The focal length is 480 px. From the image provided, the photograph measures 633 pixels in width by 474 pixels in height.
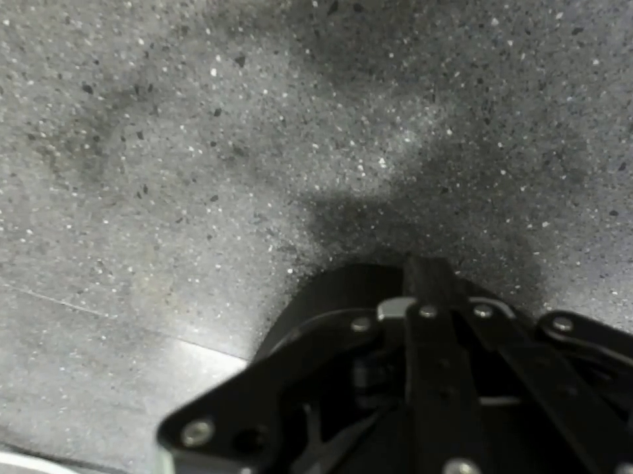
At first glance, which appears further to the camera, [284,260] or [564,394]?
[284,260]

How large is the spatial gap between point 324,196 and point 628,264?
5.87 inches

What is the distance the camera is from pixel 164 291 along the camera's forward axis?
0.283 meters

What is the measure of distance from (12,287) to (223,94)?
19.9 centimetres

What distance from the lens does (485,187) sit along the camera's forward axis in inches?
8.35

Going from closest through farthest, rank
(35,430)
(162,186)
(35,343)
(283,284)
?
(162,186), (283,284), (35,343), (35,430)

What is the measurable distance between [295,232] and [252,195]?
0.028m

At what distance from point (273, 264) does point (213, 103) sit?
8.9 centimetres

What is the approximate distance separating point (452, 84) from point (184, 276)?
17.2 cm

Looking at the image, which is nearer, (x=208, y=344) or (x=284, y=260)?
(x=284, y=260)

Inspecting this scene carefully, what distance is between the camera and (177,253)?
0.862 feet

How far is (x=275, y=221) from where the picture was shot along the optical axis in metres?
0.240

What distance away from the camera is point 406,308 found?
130 millimetres

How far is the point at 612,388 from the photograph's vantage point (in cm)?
10.7

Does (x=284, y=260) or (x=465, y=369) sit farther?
(x=284, y=260)

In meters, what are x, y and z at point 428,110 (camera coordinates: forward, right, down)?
(0.195, 0.046, -0.052)

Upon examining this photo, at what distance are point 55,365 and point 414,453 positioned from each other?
13.64 inches

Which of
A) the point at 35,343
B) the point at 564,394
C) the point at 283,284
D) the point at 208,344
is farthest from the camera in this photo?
the point at 35,343

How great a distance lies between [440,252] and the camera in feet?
0.777

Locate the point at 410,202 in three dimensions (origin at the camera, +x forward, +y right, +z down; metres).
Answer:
(0.222, 0.044, -0.016)

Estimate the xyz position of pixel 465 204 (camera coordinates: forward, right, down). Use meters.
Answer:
(0.219, 0.069, -0.015)

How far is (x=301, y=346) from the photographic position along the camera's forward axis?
0.111m

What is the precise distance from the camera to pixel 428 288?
14.2 cm
